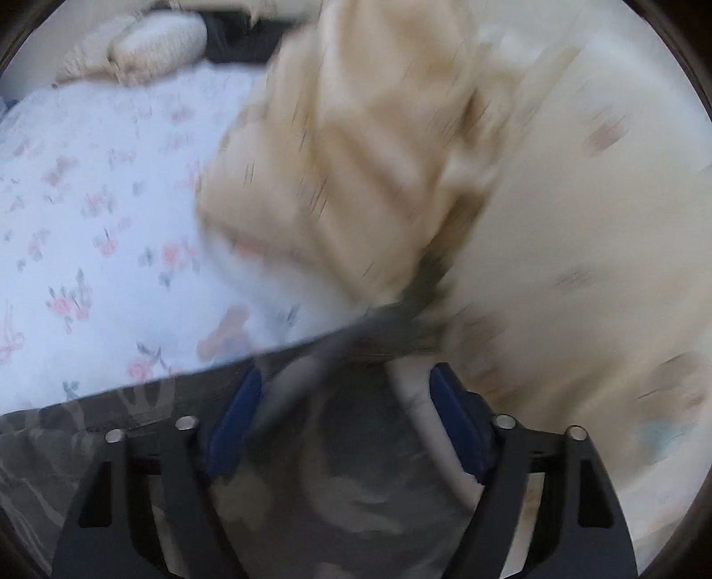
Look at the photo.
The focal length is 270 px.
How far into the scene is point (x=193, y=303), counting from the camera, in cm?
Estimated at 17.6 cm.

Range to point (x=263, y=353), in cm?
17.7 cm or so.

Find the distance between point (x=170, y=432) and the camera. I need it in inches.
Close to 2.4 in.

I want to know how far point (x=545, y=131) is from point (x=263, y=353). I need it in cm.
~20.6 cm

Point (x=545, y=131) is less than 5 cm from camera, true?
no

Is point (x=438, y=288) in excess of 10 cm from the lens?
yes

